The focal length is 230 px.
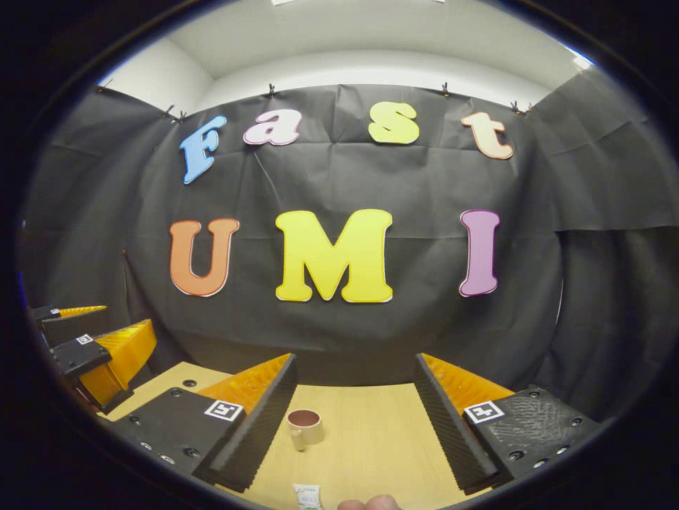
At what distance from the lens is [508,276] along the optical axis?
580 millimetres

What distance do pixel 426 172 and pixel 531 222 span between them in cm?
40.9

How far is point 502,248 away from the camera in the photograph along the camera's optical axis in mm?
584

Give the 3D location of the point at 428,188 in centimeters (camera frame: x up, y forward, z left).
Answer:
(22.2, 60.8, -25.1)

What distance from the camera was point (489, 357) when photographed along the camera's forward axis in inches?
22.89

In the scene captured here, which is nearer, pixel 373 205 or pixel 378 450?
pixel 378 450

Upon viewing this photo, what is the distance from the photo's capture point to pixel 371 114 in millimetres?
630

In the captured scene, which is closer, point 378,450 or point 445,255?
point 378,450

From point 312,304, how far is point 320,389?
343mm

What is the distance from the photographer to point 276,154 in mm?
638

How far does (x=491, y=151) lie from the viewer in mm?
594

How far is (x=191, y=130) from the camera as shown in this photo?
2.337ft

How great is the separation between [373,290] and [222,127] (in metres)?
0.866

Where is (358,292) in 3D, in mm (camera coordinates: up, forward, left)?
(-112, 607, -52)

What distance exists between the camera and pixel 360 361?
621 millimetres

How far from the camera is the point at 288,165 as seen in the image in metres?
0.633

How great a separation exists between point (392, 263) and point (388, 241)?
0.065 m

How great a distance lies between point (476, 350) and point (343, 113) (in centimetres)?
95.8

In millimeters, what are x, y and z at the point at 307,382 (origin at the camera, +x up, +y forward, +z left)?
(-460, 644, 110)

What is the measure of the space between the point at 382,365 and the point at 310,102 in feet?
3.315

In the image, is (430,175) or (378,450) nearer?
(378,450)
